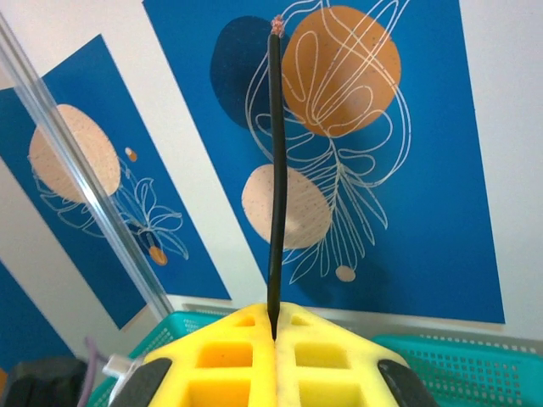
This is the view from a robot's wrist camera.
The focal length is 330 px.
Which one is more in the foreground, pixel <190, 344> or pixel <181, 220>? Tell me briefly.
Should be pixel <190, 344>.
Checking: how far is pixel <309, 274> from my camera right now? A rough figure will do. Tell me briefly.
0.63 metres.
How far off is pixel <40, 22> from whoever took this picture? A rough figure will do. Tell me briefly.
The camera is 0.65 metres from pixel <40, 22>.
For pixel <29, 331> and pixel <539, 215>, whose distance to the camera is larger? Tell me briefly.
Pixel <29, 331> is further away.
